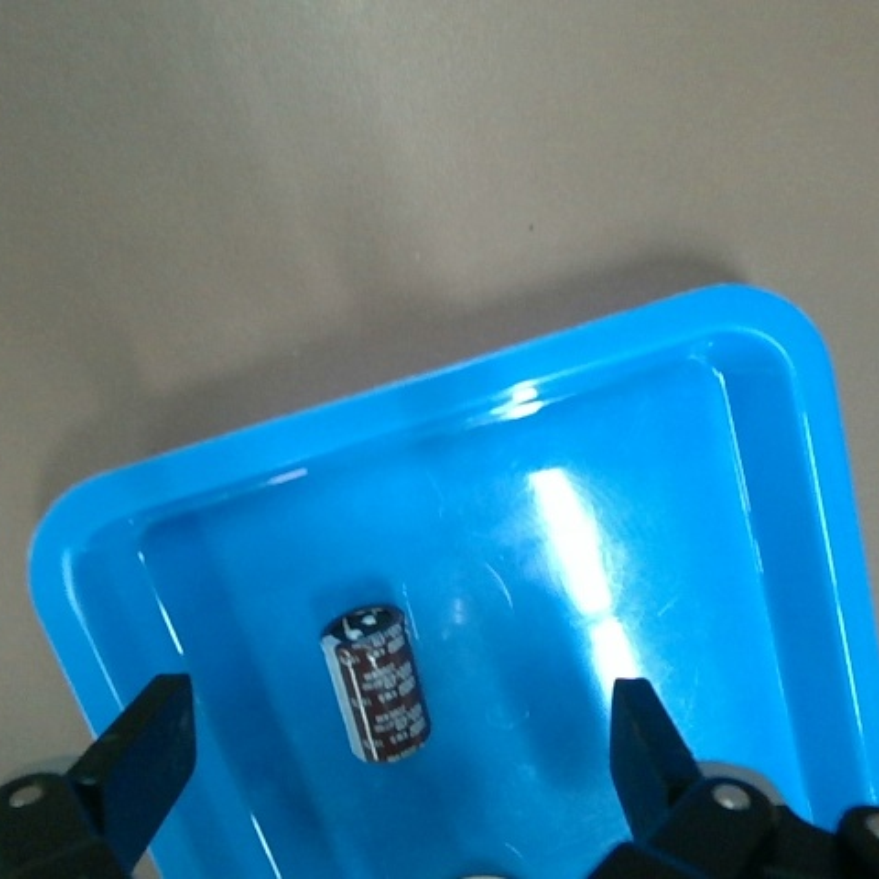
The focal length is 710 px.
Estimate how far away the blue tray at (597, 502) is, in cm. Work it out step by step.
Real size ~ 26.3 cm
Edge pixels: (81, 703), (858, 537)
Size in the image = sqrt((858 - 81)**2 + (703 - 537)**2) = 795 px
Depth = focal length * real size / size in the image = 710 * 26.3 / 795 = 23.5 cm
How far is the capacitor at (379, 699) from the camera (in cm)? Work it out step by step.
Real size ~ 5.2 cm
Edge pixels: (357, 611), (395, 760)
Size in the image = sqrt((395 - 357)**2 + (760 - 611)**2) = 154 px
Depth = focal length * real size / size in the image = 710 * 5.2 / 154 = 24.0 cm
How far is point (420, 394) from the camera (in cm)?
21.6
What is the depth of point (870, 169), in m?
0.244
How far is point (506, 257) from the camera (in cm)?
24.1
